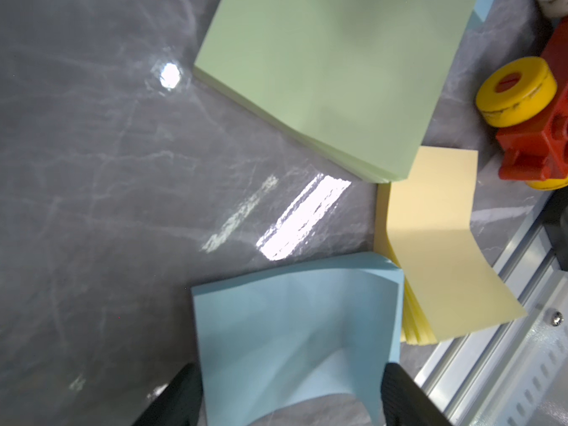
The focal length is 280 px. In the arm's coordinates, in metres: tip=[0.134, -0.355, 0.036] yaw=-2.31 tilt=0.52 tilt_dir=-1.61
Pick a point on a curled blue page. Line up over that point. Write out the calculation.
Curled blue page: at (293, 321)
Spot straight below the gripper: (280, 357)
Gap right in the picture ≈ 0.005 m
Gap up in the picture ≈ 0.013 m
Picture right, in the arm's axes = (cos(yaw), sin(yaw)) = (cos(-2.31), sin(-2.31)) = (-0.674, -0.739)
Picture up, in the arm's axes = (-sin(yaw), cos(yaw)) = (0.739, -0.674)
Move = gap right × picture right + gap up × picture up = 0.005 × (-0.674, -0.739) + 0.013 × (0.739, -0.674) = (0.006, -0.012) m
Goal = tip + move = (0.134, -0.355) + (0.006, -0.012) = (0.140, -0.367) m
Distance to move = √(0.006² + (-0.012)²) = 0.013 m
Lined up before moving (within 0.02 m)? 0.013 < 0.02, so yes
